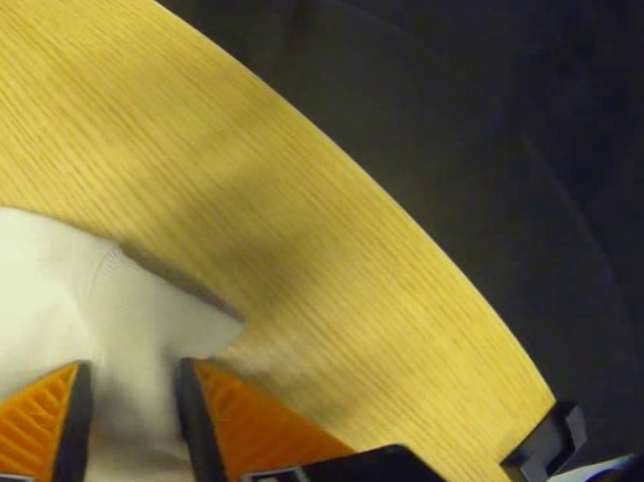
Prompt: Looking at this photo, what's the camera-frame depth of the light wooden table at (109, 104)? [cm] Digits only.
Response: 14.6

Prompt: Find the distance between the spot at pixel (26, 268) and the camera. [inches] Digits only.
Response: 4.7

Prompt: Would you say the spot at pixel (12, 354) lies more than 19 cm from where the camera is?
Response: No

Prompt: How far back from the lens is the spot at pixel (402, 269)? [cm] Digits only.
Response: 16.8

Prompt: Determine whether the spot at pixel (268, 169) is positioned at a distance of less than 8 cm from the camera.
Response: No

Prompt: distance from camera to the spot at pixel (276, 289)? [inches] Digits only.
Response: 5.9

